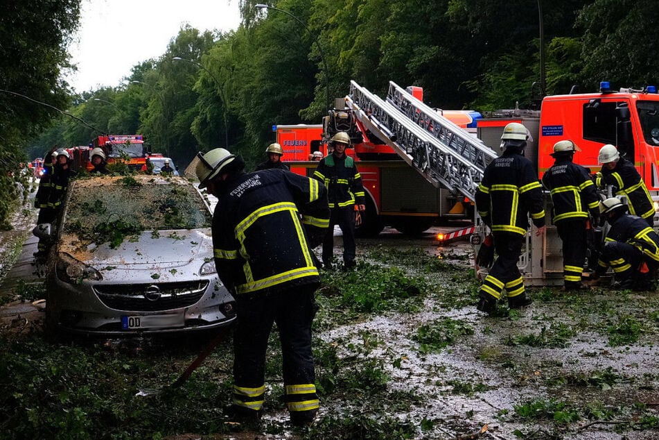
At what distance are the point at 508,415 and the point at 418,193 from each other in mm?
11249

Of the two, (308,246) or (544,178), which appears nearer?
(308,246)

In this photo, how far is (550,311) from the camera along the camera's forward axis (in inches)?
338

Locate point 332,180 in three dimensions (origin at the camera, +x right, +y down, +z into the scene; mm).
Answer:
(50, -570, 11922)

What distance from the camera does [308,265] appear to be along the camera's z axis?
16.2ft

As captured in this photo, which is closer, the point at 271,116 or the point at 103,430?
the point at 103,430

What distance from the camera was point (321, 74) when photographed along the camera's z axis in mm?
45344

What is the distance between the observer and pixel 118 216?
315 inches

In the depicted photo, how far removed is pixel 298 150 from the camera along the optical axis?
2192 centimetres

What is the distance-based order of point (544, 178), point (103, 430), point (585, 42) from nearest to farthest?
point (103, 430) < point (544, 178) < point (585, 42)

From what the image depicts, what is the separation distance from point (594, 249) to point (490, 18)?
22.3m

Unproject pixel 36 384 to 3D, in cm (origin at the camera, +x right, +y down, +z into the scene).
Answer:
(-188, 105, 526)

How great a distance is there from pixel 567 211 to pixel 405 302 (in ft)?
7.10

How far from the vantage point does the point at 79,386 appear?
5.55m

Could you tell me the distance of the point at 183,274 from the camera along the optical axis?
22.7ft

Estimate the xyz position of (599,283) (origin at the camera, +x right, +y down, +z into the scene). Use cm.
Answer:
(340, 80, 1032)

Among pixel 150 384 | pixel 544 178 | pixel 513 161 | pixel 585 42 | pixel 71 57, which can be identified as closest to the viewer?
pixel 150 384

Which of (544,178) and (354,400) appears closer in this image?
(354,400)

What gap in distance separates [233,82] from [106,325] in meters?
52.1

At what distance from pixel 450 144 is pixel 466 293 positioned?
5103mm

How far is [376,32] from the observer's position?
3947 cm

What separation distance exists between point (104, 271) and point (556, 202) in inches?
210

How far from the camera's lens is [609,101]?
42.6ft
